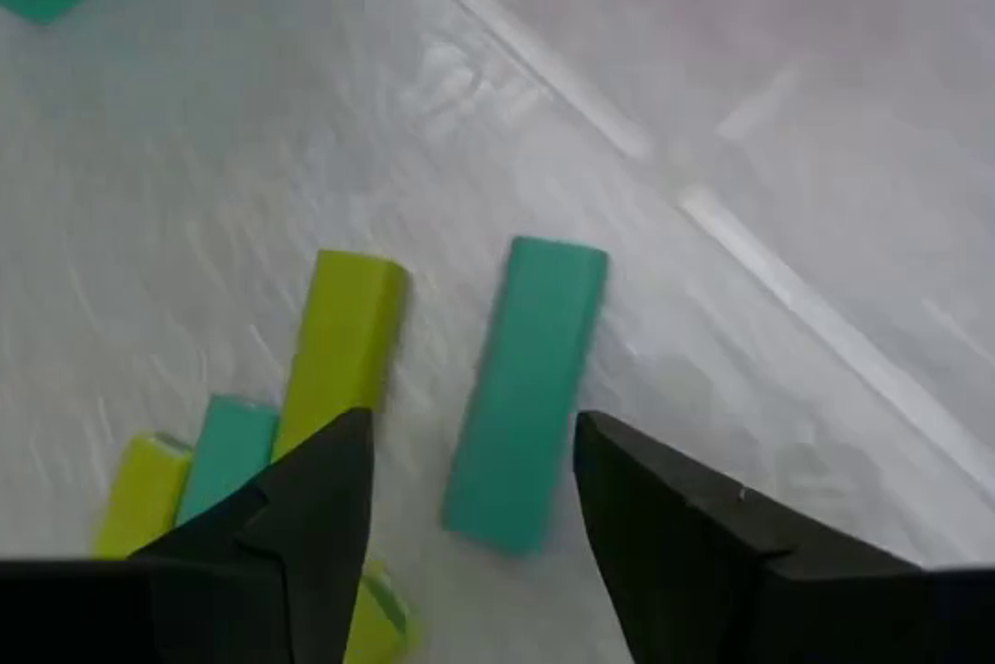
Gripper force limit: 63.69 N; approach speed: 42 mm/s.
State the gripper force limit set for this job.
The gripper force limit is 63.69 N.
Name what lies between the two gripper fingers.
a teal block
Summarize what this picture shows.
Dark gripper fingers reach toward teal and yellow-green blocks lying on a pale, shiny surface that looks like plastic sheeting.
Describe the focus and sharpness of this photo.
The image is somewhat soft and blurry overall.
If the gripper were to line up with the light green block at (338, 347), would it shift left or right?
left
